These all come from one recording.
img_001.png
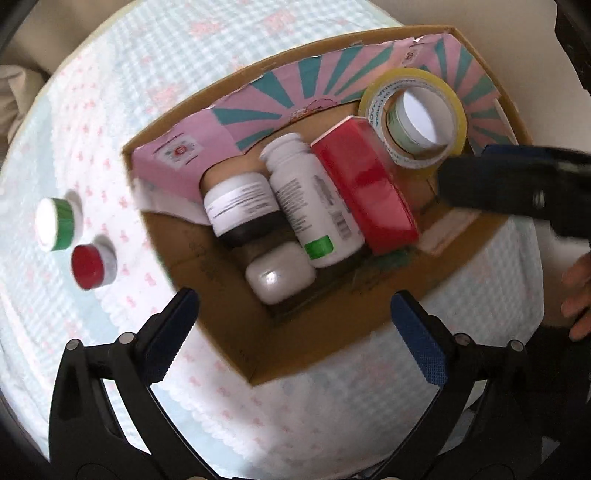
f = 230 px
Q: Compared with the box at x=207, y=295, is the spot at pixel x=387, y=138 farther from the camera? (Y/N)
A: Y.
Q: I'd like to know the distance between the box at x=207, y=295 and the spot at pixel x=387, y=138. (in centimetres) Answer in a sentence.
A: distance from the box at x=207, y=295 to the spot at pixel x=387, y=138 is roughly 20.6 centimetres
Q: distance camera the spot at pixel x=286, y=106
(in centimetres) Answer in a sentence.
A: The camera sees the spot at pixel x=286, y=106 at a depth of 17.4 centimetres.
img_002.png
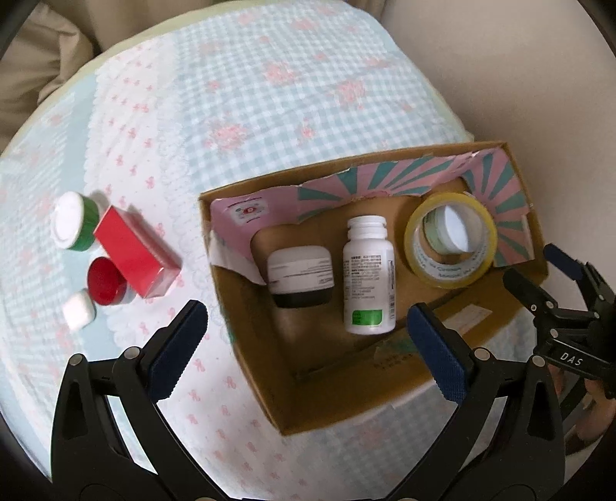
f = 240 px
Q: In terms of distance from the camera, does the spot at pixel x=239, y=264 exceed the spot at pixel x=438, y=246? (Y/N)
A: N.
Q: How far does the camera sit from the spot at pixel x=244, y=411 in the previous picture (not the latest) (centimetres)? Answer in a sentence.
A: The camera depth at the spot at pixel x=244, y=411 in the previous picture (not the latest) is 20.8 centimetres.
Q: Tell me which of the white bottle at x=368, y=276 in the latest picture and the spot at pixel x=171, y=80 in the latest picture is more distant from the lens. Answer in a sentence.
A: Of the pair the white bottle at x=368, y=276 in the latest picture and the spot at pixel x=171, y=80 in the latest picture, the one farther out is the spot at pixel x=171, y=80 in the latest picture.
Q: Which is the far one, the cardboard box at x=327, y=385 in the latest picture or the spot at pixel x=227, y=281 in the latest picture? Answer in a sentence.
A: Given the cardboard box at x=327, y=385 in the latest picture and the spot at pixel x=227, y=281 in the latest picture, the farther one from the lens is the cardboard box at x=327, y=385 in the latest picture.
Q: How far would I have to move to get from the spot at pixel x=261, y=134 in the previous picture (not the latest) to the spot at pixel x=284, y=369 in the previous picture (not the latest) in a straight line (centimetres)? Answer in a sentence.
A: The spot at pixel x=261, y=134 in the previous picture (not the latest) and the spot at pixel x=284, y=369 in the previous picture (not the latest) sit about 19.0 centimetres from each other.
